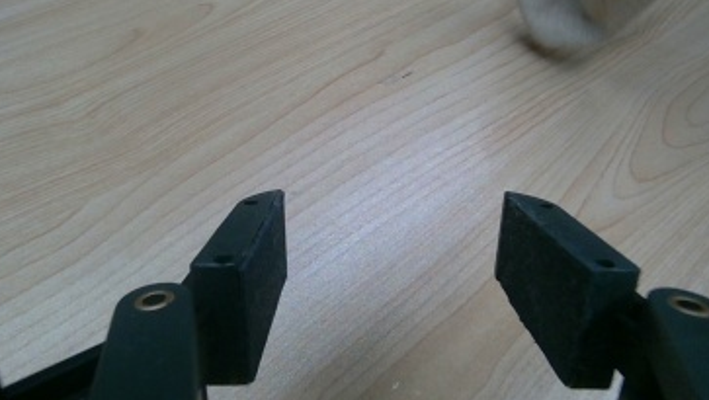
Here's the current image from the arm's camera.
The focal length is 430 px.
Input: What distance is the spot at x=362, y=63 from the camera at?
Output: 21.7 centimetres
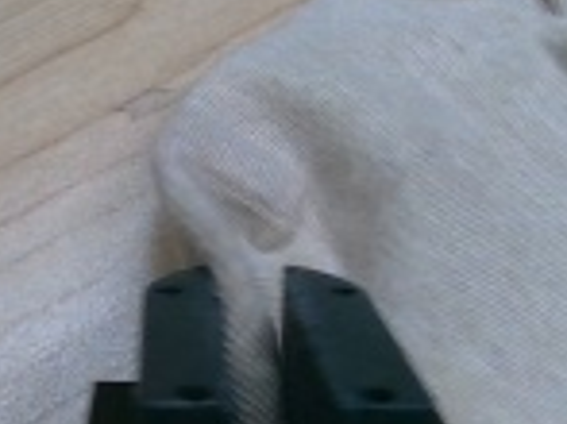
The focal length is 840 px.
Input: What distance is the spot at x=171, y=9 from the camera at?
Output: 15.4 centimetres
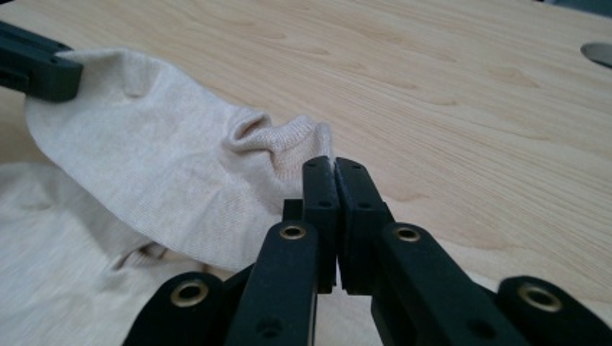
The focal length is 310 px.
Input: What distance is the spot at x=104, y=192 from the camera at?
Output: 13.4 centimetres
